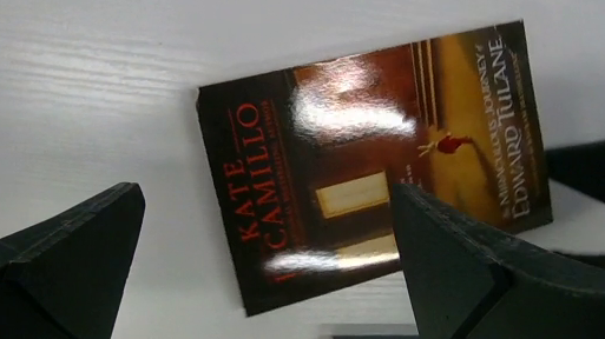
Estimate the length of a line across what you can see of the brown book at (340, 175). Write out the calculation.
Physical size ≈ 19.6 cm
Edges: (219, 202), (540, 133)
Size in pixels = √((540 - 219)² + (202 - 133)²) = 328 px
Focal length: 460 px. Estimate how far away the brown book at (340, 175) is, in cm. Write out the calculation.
Distance from the camera = focal length × physical size / size in pixels = 460 × 19.6 / 328 = 27.5 cm
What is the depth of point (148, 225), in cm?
24.7
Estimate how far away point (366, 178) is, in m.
0.258
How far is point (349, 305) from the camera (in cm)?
27.4
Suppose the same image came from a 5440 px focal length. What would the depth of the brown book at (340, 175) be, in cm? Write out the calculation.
Distance from the camera = focal length × physical size / size in pixels = 5440 × 19.6 / 328 = 325.1 cm
